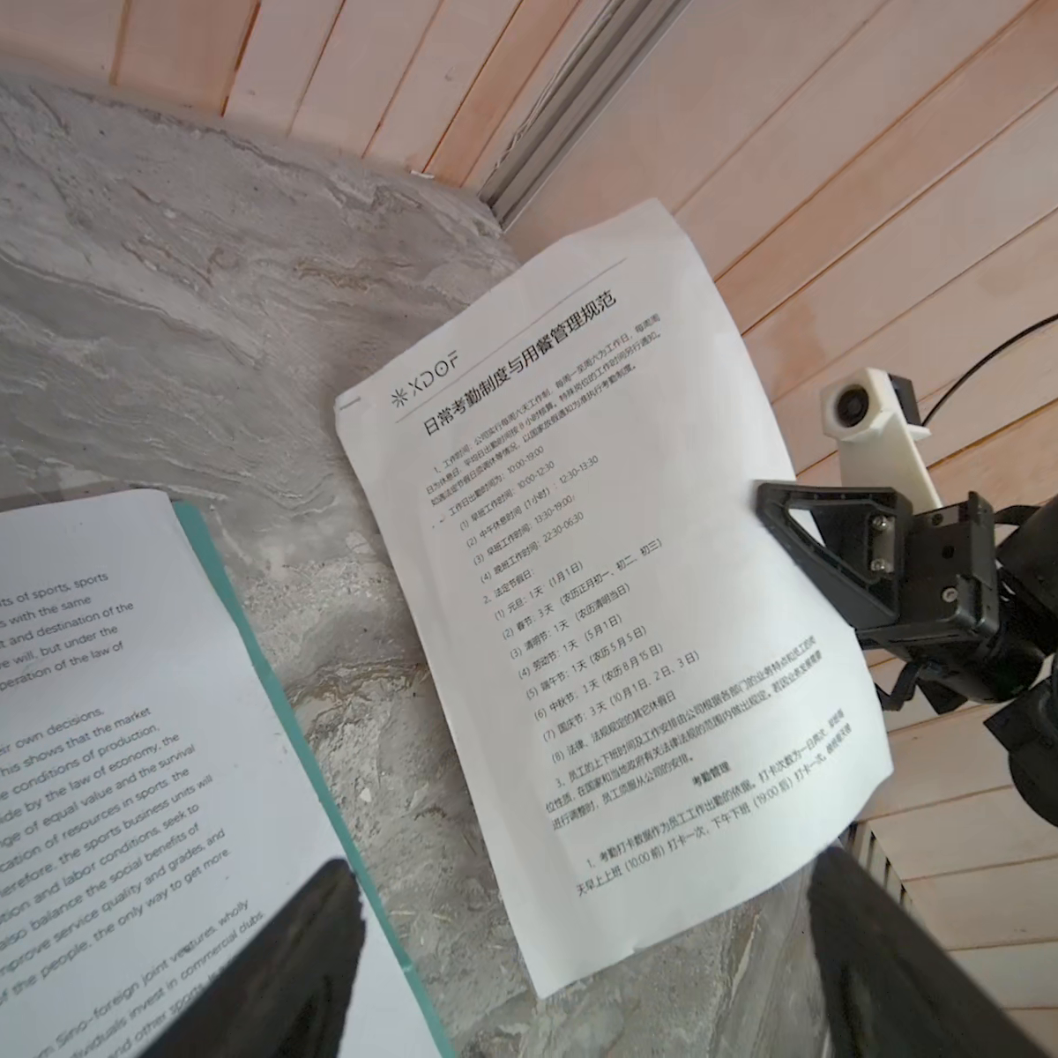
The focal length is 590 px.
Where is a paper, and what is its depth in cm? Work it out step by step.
Location: (651, 674)
Edges: (500, 285), (730, 906)
Size in the image = sqrt((730 - 500)^2 + (906 - 285)^2) = 662 px
True size: about 30.1 cm
Depth = focal length * true size / size in the image = 590 * 30.1 / 662 = 26.8 cm
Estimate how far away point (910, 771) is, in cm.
59.0
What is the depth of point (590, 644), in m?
0.278
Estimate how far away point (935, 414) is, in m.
0.509
